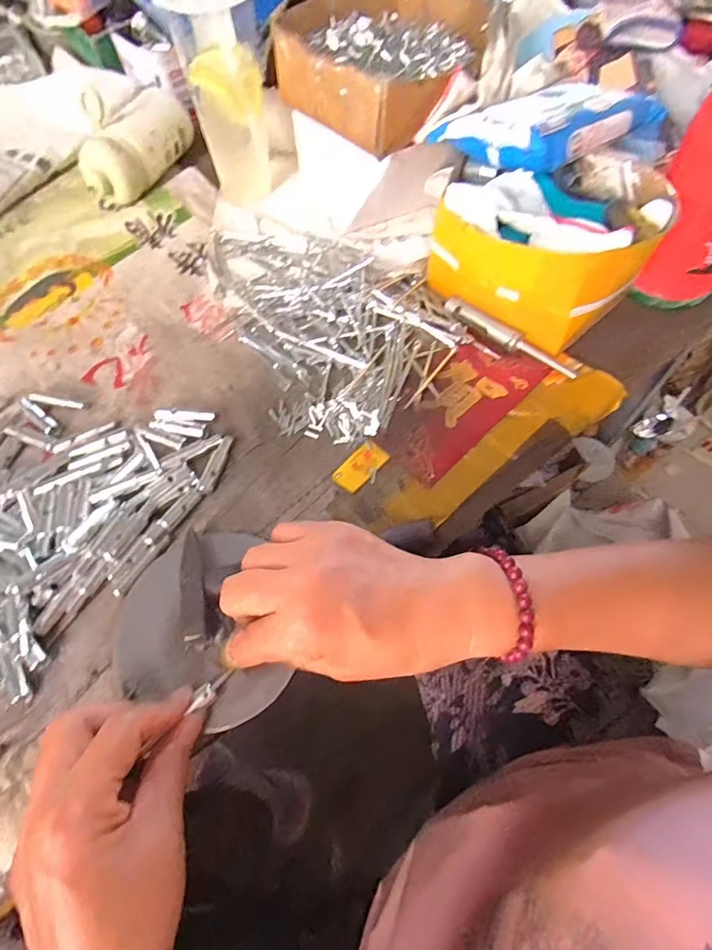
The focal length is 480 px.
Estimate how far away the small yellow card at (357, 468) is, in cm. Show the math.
Edge pixels: (340, 488), (381, 448)
Actual span across the line of sight: about 4.6 cm
Apparent span = sqrt((381 - 340)^2 + (488 - 448)^2) = 57 px
Depth = focal length * actual span / apparent span = 480 * 4.6 / 57 = 38.7 cm
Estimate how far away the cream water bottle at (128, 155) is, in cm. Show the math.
Edge pixels: (89, 190), (184, 107)
Actual span across the line of sight: about 14.4 cm
Apparent span = sqrt((184 - 89)^2 + (190 - 107)^2) = 126 px
Depth = focal length * actual span / apparent span = 480 * 14.4 / 126 = 54.9 cm
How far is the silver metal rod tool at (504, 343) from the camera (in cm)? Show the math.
Edge pixels: (444, 305), (577, 377)
Actual span across the line of sight: about 13.5 cm
Apparent span = sqrt((577 - 444)^2 + (377 - 305)^2) = 151 px
Depth = focal length * actual span / apparent span = 480 * 13.5 / 151 = 42.9 cm
